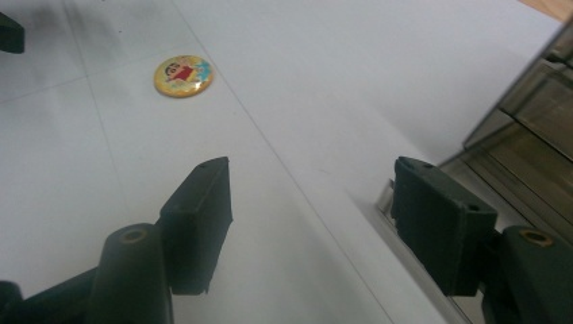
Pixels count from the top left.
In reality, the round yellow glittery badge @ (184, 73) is 0.04 metres wide.
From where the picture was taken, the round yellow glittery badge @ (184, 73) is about 0.22 metres away.
